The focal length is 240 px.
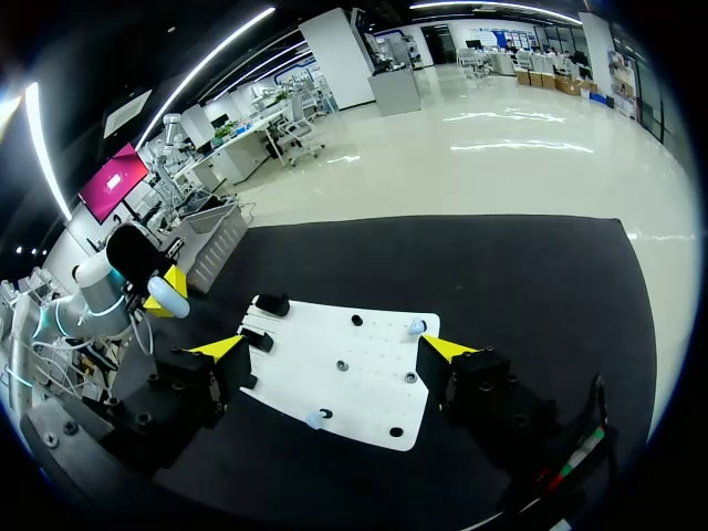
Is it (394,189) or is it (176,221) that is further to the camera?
(176,221)

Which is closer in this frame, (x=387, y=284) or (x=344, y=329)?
(x=344, y=329)

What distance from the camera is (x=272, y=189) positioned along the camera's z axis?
279.1 centimetres

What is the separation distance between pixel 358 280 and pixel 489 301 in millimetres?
181

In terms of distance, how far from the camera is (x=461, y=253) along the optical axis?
29.5 cm

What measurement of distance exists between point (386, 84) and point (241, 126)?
2.728 m

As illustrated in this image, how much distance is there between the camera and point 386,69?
3064mm

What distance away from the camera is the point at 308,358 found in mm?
275

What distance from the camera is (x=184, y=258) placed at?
0.649 meters

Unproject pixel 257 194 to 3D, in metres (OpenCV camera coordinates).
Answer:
(-1.118, -0.860, 2.925)

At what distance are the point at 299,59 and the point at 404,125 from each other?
13.368 ft

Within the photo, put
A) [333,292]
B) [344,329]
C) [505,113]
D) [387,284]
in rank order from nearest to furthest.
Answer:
1. [344,329]
2. [387,284]
3. [333,292]
4. [505,113]

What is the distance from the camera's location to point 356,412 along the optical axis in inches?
8.25

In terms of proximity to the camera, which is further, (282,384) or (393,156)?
(393,156)

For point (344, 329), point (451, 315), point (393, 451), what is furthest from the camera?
point (344, 329)

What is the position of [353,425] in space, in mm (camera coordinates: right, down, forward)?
(13, 176, 200)

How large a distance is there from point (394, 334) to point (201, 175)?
466.7 centimetres

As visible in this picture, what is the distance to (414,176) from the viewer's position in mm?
1853

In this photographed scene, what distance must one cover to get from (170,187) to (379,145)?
106.00 inches

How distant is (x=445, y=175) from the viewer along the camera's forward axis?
1.705 m

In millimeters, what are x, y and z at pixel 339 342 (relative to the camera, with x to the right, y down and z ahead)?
(-2, 104, 276)

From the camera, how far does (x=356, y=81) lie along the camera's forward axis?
3822 mm

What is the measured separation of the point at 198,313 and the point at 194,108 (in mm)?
6444
